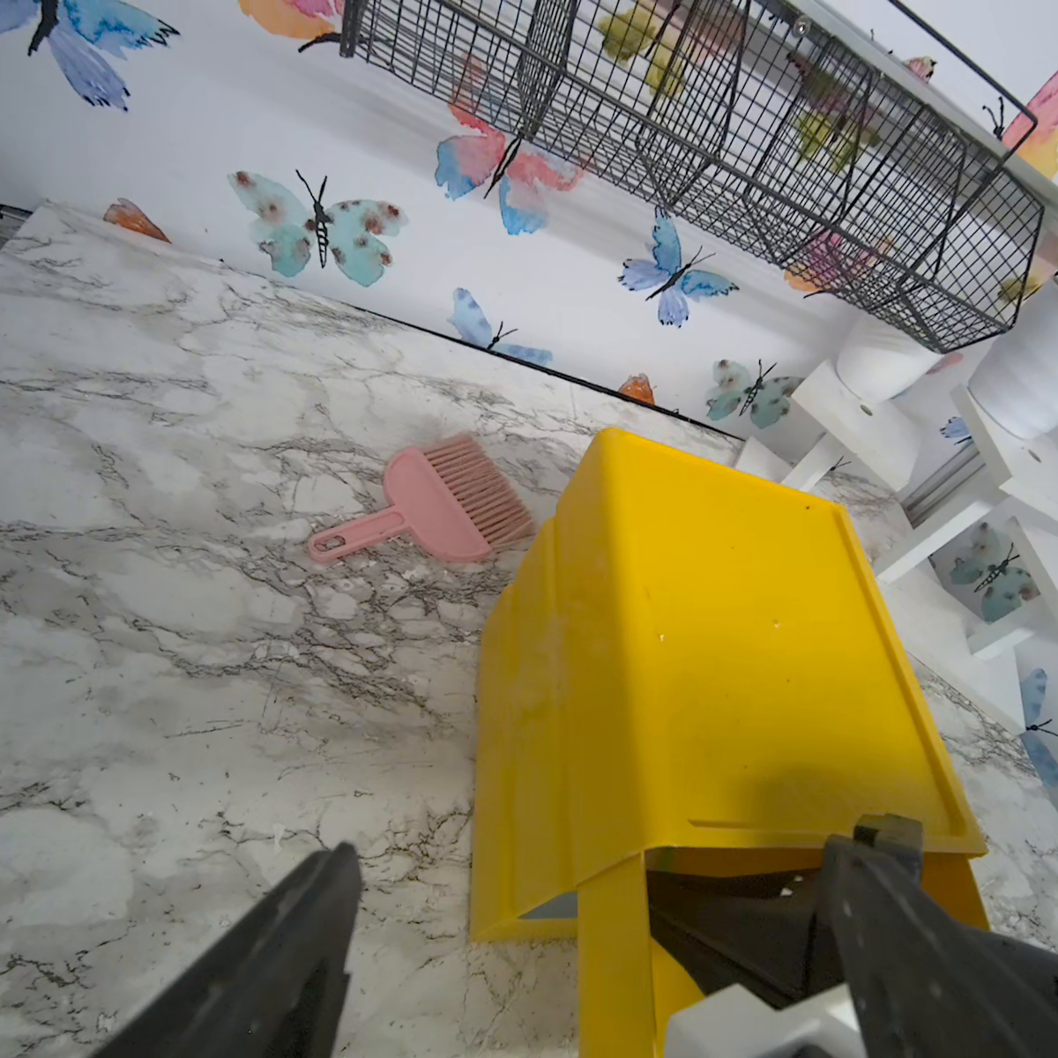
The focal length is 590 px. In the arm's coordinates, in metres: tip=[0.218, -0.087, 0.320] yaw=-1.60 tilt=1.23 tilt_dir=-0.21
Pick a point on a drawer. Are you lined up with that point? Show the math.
Drawer: at (614, 955)
Where the gripper would land if it went straight down: (321, 1026)
Error right in the image ~ 0.068 m
Error up in the image ~ 0.009 m
Image right, in the arm's axes = (cos(yaw), sin(yaw)) = (cos(-1.60), sin(-1.60)) = (-0.029, -1.000)
Image up, in the arm's axes = (-sin(yaw), cos(yaw)) = (1.000, -0.029)
Move = error right * image right + error up * image up = 0.068 * (-0.029, -1.000) + 0.009 * (1.000, -0.029) = (0.007, -0.068) m
Goal = tip + move = (0.218, -0.087) + (0.007, -0.068) = (0.225, -0.155) m
Length of the move = sqrt(0.007**2 + (-0.068)**2) = 0.068 m
Lined up (within 0.02 m)? 0.068 >= 0.02, so no
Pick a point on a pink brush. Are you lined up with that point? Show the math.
Pink brush: at (434, 505)
Where the gripper would land if it went straight down: (321, 1026)
Error right in the image ~ -0.005 m (measured parallel to the ground, though from here the point appears right of the landing spot)
Error up in the image ~ 0.332 m
Image right, in the arm's axes = (cos(yaw), sin(yaw)) = (cos(-1.60), sin(-1.60)) = (-0.029, -1.000)
Image up, in the arm's axes = (-sin(yaw), cos(yaw)) = (1.000, -0.029)
Move = error right * image right + error up * image up = -0.005 * (-0.029, -1.000) + 0.332 * (1.000, -0.029) = (0.332, -0.005) m
Goal = tip + move = (0.218, -0.087) + (0.332, -0.005) = (0.550, -0.092) m
Length of the move = sqrt(0.332**2 + (-0.005)**2) = 0.332 m
Lined up (within 0.02 m)? 0.332 >= 0.02, so no
